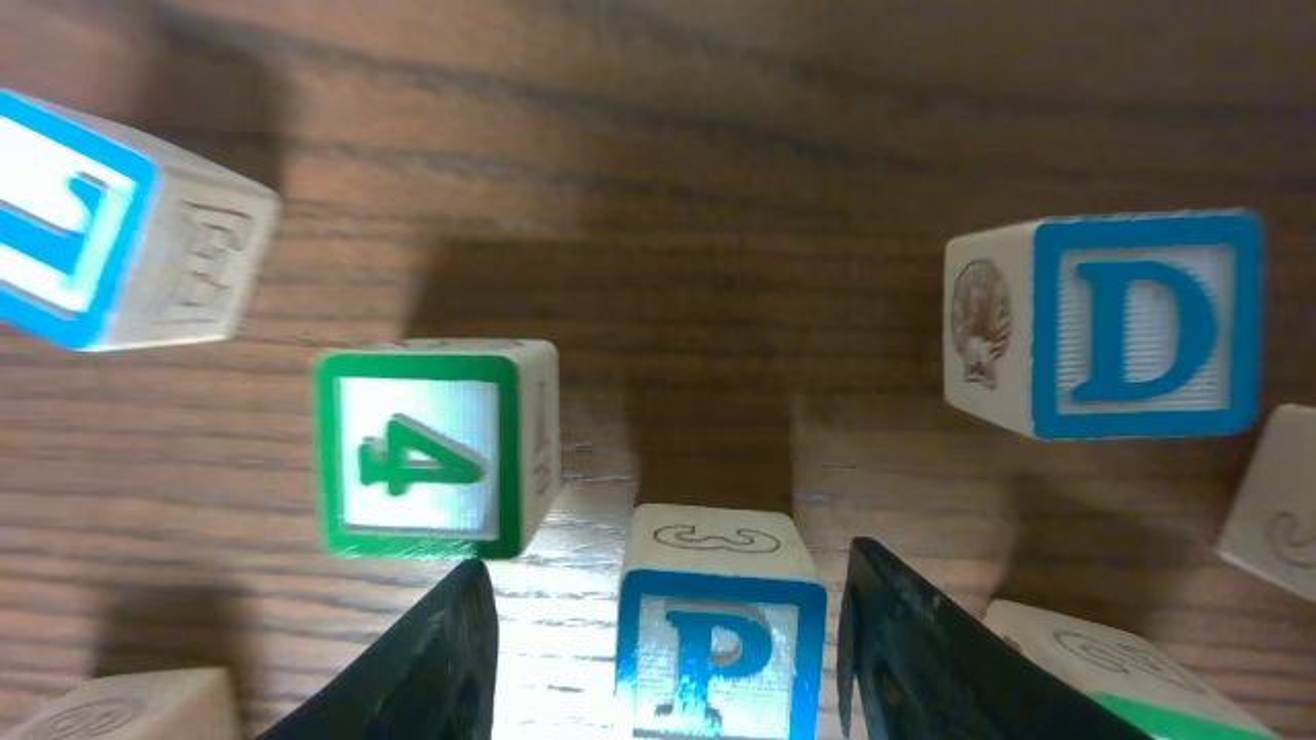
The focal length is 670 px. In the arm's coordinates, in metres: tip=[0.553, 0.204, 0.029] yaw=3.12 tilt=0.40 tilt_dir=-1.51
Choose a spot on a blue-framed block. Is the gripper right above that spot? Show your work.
Blue-framed block: at (1181, 229)
Spot straight below the gripper: (650, 609)
Gap right in the picture ≈ 0.071 m
Gap up in the picture ≈ 0.054 m
Picture right, in the arm's axes = (cos(yaw), sin(yaw)) = (cos(3.12), sin(3.12)) = (-1.000, 0.022)
Picture up, in the arm's axes = (-sin(yaw), cos(yaw)) = (-0.022, -1.000)
Move = gap right × picture right + gap up × picture up = 0.071 × (-1.000, 0.022) + 0.054 × (-0.022, -1.000) = (-0.072, -0.052) m
Goal = tip + move = (0.553, 0.204) + (-0.072, -0.052) = (0.481, 0.152) m
Length of the move = √((-0.072)² + (-0.052)²) = 0.089 m
Lined up (within 0.02 m)? 0.089 ≥ 0.02, so no
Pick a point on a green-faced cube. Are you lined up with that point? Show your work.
Green-faced cube: at (436, 408)
Spot straight below the gripper: (650, 609)
Gap right in the picture ≈ -0.031 m
Gap up in the picture ≈ 0.028 m
Picture right, in the arm's axes = (cos(yaw), sin(yaw)) = (cos(3.12), sin(3.12)) = (-1.000, 0.022)
Picture up, in the arm's axes = (-sin(yaw), cos(yaw)) = (-0.022, -1.000)
Move = gap right × picture right + gap up × picture up = -0.031 × (-1.000, 0.022) + 0.028 × (-0.022, -1.000) = (0.030, -0.029) m
Goal = tip + move = (0.553, 0.204) + (0.030, -0.029) = (0.583, 0.175) m
Length of the move = √(0.030² + (-0.029)²) = 0.042 m
Lined up (within 0.02 m)? 0.042 ≥ 0.02, so no
